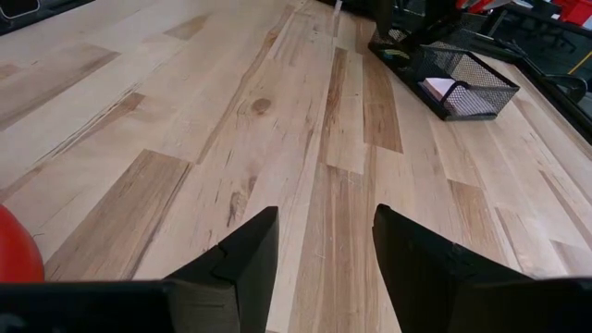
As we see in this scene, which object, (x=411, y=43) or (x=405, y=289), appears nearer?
(x=405, y=289)

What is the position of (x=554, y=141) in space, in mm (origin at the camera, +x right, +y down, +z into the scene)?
(365, -37, 429)

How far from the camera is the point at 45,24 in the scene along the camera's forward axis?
12.44 inches

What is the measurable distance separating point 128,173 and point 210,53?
0.208m

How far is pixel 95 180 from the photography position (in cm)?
19.7

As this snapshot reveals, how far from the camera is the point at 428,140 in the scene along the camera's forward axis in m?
0.342

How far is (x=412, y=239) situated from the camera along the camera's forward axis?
7.6cm

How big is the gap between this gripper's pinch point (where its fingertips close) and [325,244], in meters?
0.105

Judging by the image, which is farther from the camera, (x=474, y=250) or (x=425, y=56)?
(x=425, y=56)

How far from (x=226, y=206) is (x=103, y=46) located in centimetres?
24.4

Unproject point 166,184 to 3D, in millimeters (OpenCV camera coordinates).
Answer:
(-95, 12, 209)

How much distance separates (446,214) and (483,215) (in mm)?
41

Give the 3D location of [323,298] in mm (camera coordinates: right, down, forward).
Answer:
(13, 79, 181)

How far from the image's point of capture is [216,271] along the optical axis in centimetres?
6.0

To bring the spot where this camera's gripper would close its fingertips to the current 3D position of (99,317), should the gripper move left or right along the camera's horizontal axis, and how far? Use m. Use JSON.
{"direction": "left", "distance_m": 0.035}

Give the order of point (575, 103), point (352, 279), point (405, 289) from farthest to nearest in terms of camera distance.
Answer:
1. point (575, 103)
2. point (352, 279)
3. point (405, 289)

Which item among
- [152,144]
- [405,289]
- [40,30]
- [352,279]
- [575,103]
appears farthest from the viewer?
[575,103]

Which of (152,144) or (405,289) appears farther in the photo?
(152,144)

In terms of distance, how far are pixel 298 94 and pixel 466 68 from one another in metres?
0.288

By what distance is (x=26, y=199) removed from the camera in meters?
0.176

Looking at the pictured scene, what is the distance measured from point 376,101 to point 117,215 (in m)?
0.305

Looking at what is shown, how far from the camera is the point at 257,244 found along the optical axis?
0.242 ft

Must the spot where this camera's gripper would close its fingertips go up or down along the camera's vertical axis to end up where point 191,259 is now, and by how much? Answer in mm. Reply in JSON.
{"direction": "down", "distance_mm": 36}

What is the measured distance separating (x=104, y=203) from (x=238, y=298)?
0.562 feet

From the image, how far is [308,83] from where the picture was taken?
0.365 metres

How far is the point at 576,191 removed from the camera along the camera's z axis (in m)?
0.345

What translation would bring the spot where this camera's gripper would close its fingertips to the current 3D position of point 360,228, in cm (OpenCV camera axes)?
(3.3, 2.8, 11.6)
